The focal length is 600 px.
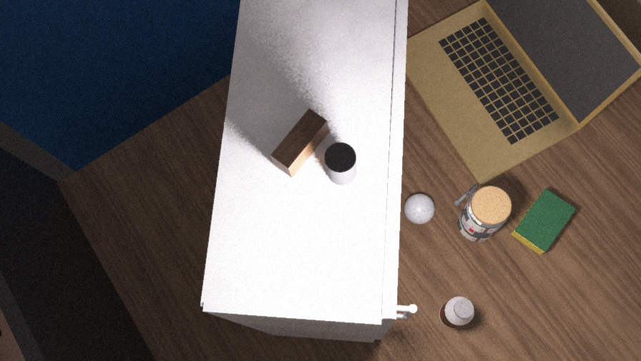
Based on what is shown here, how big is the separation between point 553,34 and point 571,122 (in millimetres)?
174

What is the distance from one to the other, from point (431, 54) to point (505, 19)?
0.164 metres

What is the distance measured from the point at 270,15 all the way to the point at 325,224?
0.265m

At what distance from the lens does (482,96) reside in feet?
3.915

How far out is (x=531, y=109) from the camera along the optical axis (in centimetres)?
117.7

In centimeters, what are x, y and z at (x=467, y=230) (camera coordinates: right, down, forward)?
(26.5, 9.1, 107.9)

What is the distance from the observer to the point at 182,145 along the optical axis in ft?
4.002

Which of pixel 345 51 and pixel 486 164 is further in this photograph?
pixel 486 164

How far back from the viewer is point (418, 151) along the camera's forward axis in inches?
46.50

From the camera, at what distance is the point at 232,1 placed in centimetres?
133.1

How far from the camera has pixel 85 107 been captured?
132.9 centimetres

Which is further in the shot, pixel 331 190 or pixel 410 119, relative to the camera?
pixel 410 119

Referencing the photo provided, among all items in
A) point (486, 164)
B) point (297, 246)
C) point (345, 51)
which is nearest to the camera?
point (297, 246)

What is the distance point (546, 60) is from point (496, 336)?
53.4 cm

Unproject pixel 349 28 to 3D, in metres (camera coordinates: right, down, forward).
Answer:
(0.034, -0.178, 0.702)

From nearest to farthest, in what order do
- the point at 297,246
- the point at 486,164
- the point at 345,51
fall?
the point at 297,246 < the point at 345,51 < the point at 486,164

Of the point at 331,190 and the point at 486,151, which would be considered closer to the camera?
the point at 331,190

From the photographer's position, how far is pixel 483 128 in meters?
1.173

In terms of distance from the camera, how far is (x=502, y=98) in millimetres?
1188

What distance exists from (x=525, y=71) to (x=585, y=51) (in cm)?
14.8

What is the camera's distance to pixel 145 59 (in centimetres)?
131.8

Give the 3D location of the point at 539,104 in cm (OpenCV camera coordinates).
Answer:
(43.1, -15.0, 118.0)

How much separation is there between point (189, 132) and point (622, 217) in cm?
85.4
